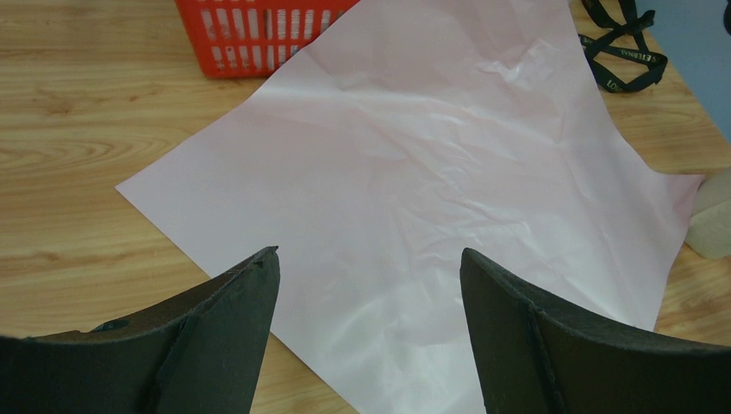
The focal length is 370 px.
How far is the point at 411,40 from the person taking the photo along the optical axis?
43.1 centimetres

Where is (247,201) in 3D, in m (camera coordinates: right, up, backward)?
(-0.132, 0.010, -0.396)

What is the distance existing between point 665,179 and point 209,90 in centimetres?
66.7

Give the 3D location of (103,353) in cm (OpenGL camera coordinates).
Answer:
(-3.6, -1.9, -5.0)

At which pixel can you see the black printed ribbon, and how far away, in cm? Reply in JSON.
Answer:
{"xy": [622, 47], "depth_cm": 69.7}

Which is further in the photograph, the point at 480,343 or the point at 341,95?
the point at 341,95

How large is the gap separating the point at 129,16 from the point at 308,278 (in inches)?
15.93

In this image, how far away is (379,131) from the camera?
1.557 ft

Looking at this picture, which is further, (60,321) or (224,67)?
(224,67)

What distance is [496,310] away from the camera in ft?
0.35

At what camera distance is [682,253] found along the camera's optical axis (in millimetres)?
513

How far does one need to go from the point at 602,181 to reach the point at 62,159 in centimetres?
66.4

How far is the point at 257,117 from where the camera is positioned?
1.454 ft

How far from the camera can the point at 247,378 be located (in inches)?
4.37

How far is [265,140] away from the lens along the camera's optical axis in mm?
433

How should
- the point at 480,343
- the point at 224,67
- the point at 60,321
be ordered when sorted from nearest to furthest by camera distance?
the point at 480,343 → the point at 60,321 → the point at 224,67

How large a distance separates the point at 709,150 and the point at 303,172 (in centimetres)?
68.9

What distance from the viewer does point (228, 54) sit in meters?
0.42
